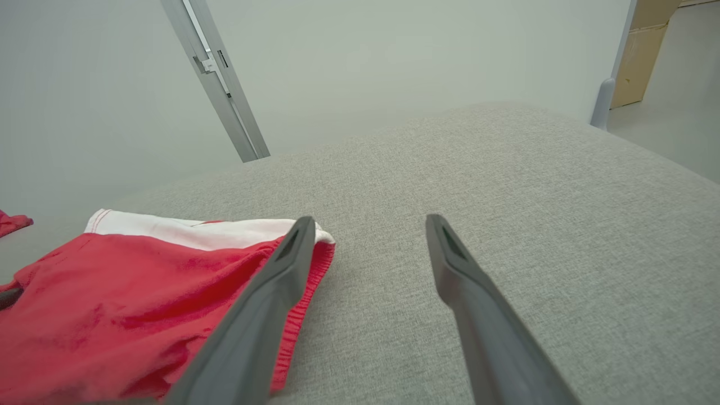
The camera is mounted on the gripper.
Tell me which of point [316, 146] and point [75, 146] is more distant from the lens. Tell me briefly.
Probably point [75, 146].
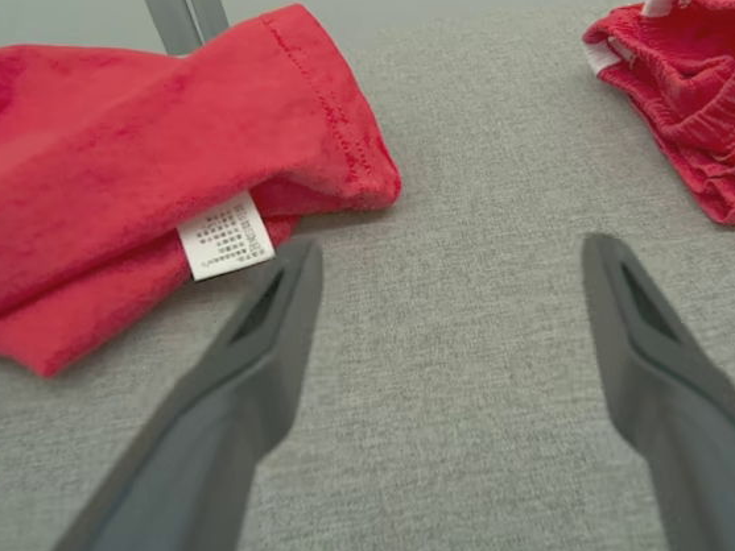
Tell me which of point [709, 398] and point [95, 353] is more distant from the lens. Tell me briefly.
Probably point [95, 353].
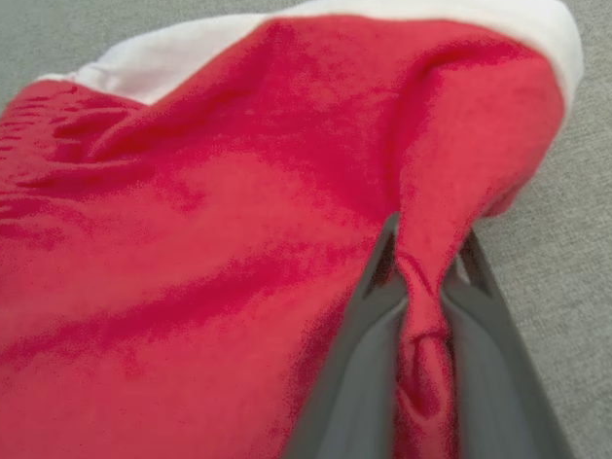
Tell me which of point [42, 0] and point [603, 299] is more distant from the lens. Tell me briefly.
Probably point [42, 0].
